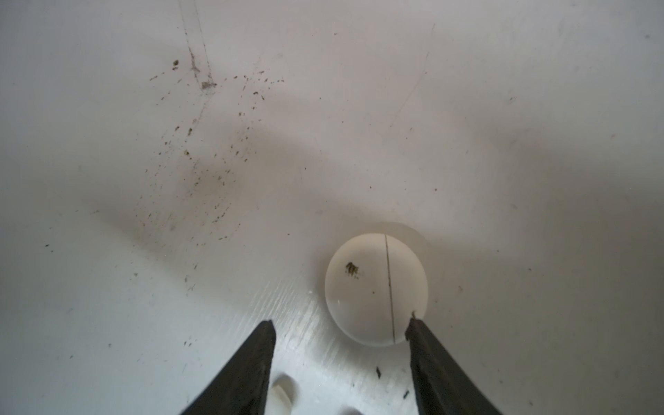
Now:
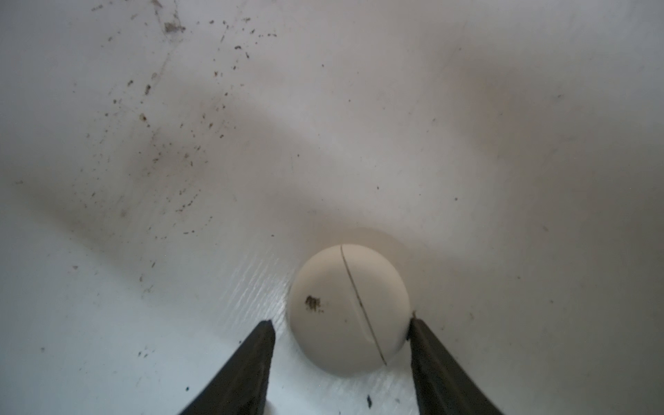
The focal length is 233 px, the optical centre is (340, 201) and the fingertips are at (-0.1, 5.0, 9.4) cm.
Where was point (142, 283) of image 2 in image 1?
[186, 283]
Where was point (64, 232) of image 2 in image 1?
[128, 247]
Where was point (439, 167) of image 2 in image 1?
[419, 165]
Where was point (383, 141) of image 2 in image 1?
[372, 149]
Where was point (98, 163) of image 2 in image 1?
[153, 191]
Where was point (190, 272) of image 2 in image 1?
[224, 271]
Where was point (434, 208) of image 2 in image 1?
[418, 198]
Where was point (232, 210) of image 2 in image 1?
[255, 216]
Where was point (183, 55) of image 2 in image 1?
[216, 103]
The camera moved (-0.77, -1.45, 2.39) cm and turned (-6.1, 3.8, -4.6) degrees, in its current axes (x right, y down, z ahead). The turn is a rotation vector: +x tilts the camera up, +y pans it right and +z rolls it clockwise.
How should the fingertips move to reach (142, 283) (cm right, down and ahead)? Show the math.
Match in image 1: (186, 283)
Lens distortion: small
Without the rotation = (186, 283) rotated by (6.1, -3.8, 4.6) degrees = (162, 246)
Disparity in y = 246 − 283 = -37 px
Pixels from centre = 246 − 201 = 45 px
Depth = (focal length × move down − pixels from centre × move ahead) ÷ disparity = (233 × (-1.45) − 45 × 2.39) ÷ (-37) = (-337.85 − 107.55) ÷ (-37) = -445.4 ÷ (-37) = 12.0 cm
Right of the camera ≈ -10.2 cm
Down from the camera ≈ 4.0 cm
Offset = (right, down, depth) − fingertips = (-10.2, 4.0, 12.0) − (-0.1, 5.0, 9.4) = (-10.1, -1.0, 2.6) cm
Between the fingers? no
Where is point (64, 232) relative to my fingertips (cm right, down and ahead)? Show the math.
Match in image 1: (128, 247)
Lens distortion: small
Without the rotation = (128, 247) rotated by (6.1, -3.8, 4.6) degrees = (98, 205)
Disparity in x = 98 − 64 = 34 px
Pixels from centre = 98 − 340 = -242 px
Depth = (focal length × move right − pixels from centre × move ahead) ÷ disparity = (233 × (-0.77) − (-242) × 2.39) ÷ 34 = (-179.41 − (-578.38)) ÷ 34 = 398.97 ÷ 34 = 11.7 cm
Right of the camera = (x − centre x) × depth ÷ focal length = (64 − 340) × 11.7 ÷ 233 = -13.9 cm
Down from the camera = (y − centre y) × depth ÷ focal length = (232 − 201) × 11.7 ÷ 233 = 1.6 cm
Offset = (right, down, depth) − fingertips = (-13.9, 1.6, 11.7) − (-0.1, 5.0, 9.4) = (-13.8, -3.4, 2.3) cm
Between the fingers? no
